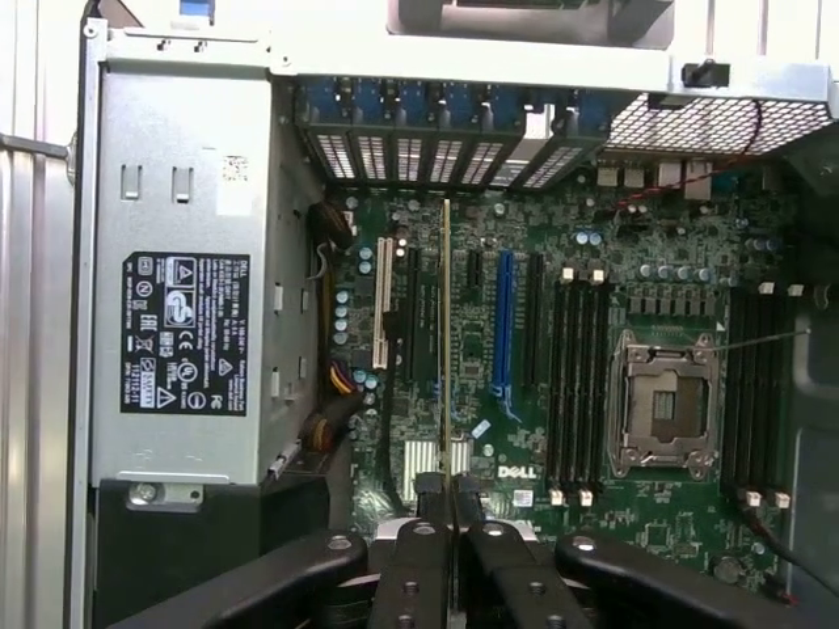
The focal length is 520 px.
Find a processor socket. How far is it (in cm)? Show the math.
Location: (662, 392)
Edge pixels: (661, 467), (665, 348)
Size in pixels = sqrt((665 - 661)^2 + (467 - 348)^2) = 119 px
Real size: about 8.3 cm
Depth = focal length * real size / size in pixels = 520 * 8.3 / 119 = 36.3 cm
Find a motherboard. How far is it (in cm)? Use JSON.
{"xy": [619, 405], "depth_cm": 35.2}
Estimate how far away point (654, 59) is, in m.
0.205
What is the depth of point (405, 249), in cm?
35.2
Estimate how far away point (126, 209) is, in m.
0.203
